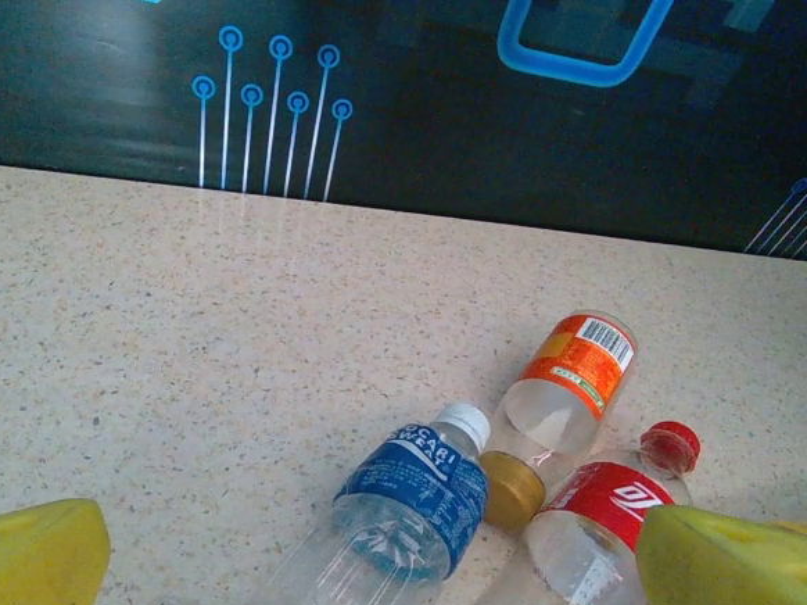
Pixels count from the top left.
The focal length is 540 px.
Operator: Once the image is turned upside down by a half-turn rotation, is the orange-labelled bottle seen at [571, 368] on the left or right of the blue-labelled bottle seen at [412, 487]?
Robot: Left
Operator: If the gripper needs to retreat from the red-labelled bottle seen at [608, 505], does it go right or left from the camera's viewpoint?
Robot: Left
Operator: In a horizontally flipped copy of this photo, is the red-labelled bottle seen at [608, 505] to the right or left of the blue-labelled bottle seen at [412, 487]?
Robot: Left
